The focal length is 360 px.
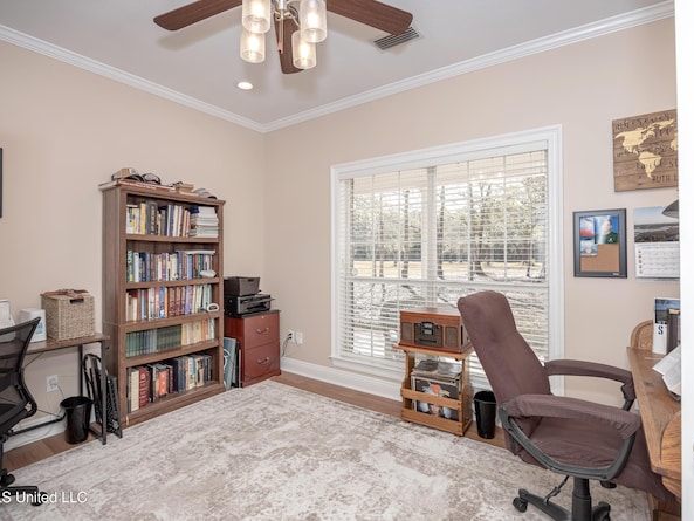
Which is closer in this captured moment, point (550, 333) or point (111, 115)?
point (550, 333)

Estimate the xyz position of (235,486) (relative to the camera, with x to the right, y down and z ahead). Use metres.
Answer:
(-0.63, 1.28, 2.07)

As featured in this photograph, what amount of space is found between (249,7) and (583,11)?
213 centimetres

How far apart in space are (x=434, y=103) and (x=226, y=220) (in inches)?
95.1

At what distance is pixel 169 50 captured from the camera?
2.80 metres

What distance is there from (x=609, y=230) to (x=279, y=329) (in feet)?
10.4

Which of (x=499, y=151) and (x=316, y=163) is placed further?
(x=316, y=163)

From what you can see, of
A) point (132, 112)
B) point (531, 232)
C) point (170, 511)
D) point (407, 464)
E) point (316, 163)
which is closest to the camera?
point (170, 511)

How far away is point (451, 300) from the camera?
312 cm

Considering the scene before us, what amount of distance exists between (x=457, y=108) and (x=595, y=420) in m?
2.51

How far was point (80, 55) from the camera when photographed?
286 centimetres

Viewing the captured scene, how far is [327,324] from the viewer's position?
380 centimetres

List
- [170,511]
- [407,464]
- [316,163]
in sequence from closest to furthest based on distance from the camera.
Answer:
1. [170,511]
2. [407,464]
3. [316,163]

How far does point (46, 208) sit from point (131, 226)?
1.81 feet

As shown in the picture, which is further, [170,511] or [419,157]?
[419,157]

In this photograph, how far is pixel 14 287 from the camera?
259 cm

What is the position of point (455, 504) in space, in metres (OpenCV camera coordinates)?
(0.57, 1.28, 1.90)

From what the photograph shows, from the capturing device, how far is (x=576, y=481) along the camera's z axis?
155cm

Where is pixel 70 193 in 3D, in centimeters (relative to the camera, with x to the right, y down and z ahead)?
(-214, -52, 287)

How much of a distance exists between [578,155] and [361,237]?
1.93 metres

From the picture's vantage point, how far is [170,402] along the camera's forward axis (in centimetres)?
307

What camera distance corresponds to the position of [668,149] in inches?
86.4

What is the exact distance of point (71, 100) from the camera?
2.87 m
